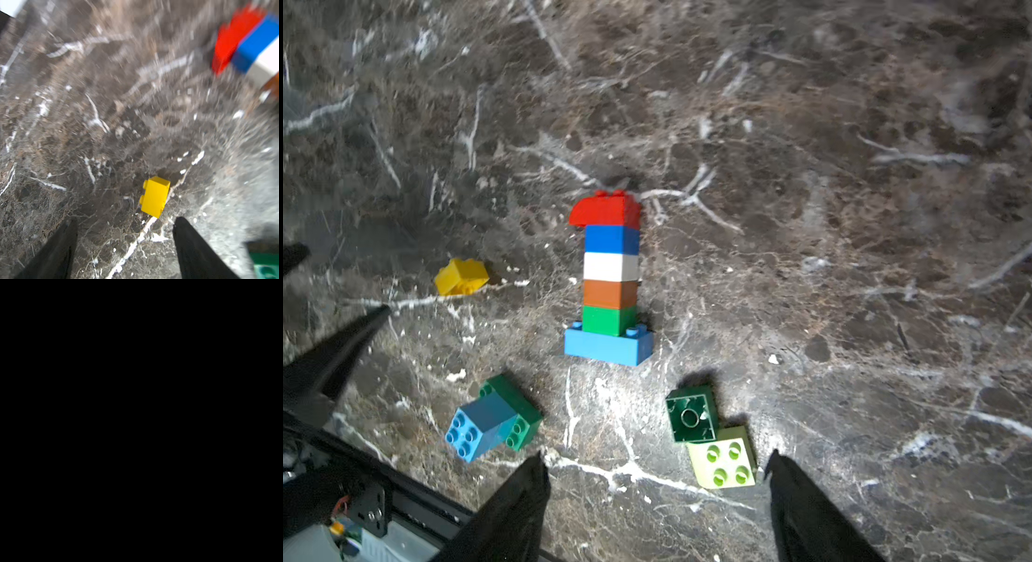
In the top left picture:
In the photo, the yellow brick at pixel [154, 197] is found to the right of the gripper.
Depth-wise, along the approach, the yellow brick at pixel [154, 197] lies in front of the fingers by 5.4 cm.
